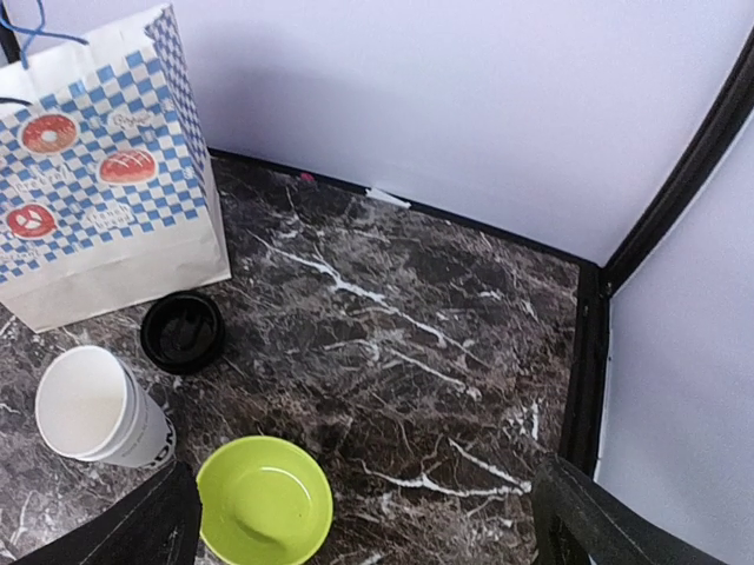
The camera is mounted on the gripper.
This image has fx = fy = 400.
Considering only straight-line distance, is the black lid more than 10 cm from the gripper's fingertips? Yes or no?
yes
If someone dragged the black lid to the white paper cup, would that drag bring the object closer to the camera or farther from it?
closer
The direction from the checkered paper bag near (111, 223) to the black lid in the image: down or up?
down
Suppose the gripper slides to the right. Is it moving away from the checkered paper bag near (111, 223)? Yes or no?
yes
Which way, right or left, must a person slide the white paper cup in this image to put it in line with the gripper?
right
To get the white paper cup onto the checkered paper bag near (111, 223), is the required image direction down or up?
up
